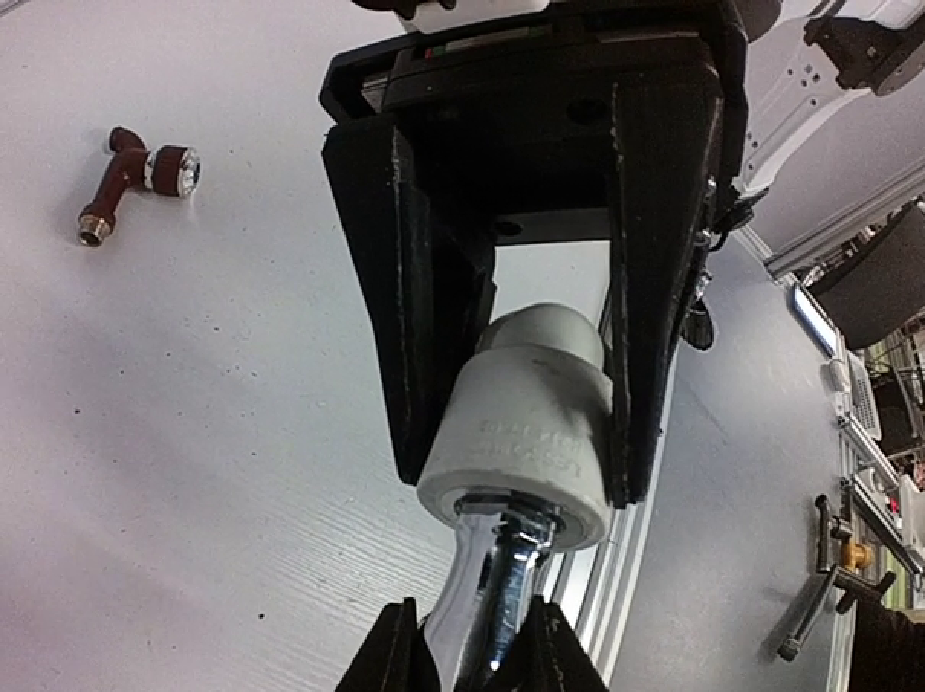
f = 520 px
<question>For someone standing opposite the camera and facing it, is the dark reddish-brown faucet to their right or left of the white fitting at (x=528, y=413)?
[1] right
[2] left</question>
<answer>[1] right</answer>
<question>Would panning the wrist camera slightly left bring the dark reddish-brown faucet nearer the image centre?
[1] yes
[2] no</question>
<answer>[1] yes</answer>
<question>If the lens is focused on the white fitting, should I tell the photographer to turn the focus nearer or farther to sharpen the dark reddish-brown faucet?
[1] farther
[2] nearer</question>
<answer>[1] farther</answer>
